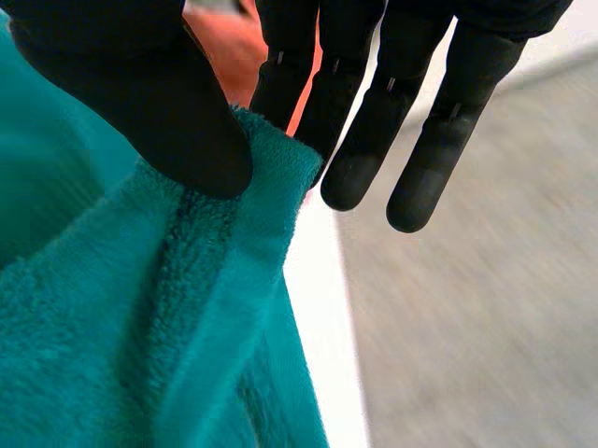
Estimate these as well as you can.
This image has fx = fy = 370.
Q: What's the distance from my viewpoint to the surface at column 461, row 372?
[A] 56.9 in
[B] 14.4 in
[C] 22.8 in
[D] 36.0 in
A: C
Q: Which one is less deep in the scene, the surface at column 334, row 374 or the surface at column 414, row 333?
[A] the surface at column 334, row 374
[B] the surface at column 414, row 333
A: A
Q: For this image, determine the depth of the surface at column 478, row 216.
[A] 17.9 in
[B] 27.5 in
[C] 42.5 in
A: B
Q: Give me the depth of the surface at column 343, row 327.
[A] 43.2 in
[B] 24.9 in
A: B
Q: Report the depth value at the surface at column 521, row 264.
[A] 24.4 in
[B] 6.3 in
[C] 12.4 in
A: A
Q: How far does the camera sit from the surface at column 538, row 251?
[A] 115.2 in
[B] 53.0 in
[C] 24.4 in
A: C
